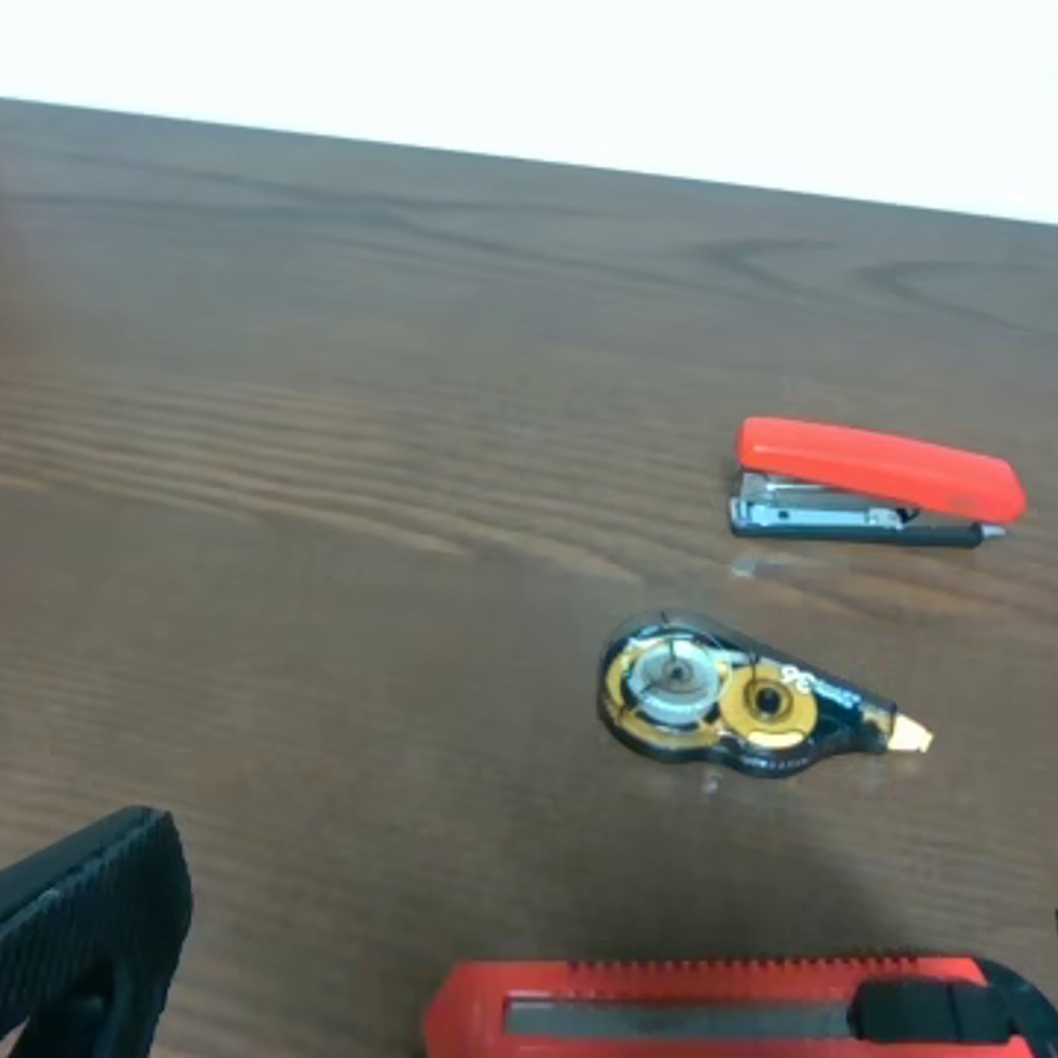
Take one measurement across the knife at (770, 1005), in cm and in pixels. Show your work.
Actual span ≈ 14.3 cm
Edges: (430, 1005), (1050, 1005)
Apparent span = 1050 - 430 = 620 px
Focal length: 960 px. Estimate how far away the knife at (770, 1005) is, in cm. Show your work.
Depth = focal length * actual span / apparent span = 960 * 14.3 / 620 = 22.1 cm
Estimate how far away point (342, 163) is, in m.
0.577
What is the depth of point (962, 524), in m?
0.344
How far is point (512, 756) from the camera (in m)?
0.274
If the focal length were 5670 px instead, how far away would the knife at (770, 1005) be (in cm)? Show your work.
Depth = focal length * actual span / apparent span = 5670 * 14.3 / 620 = 130.8 cm
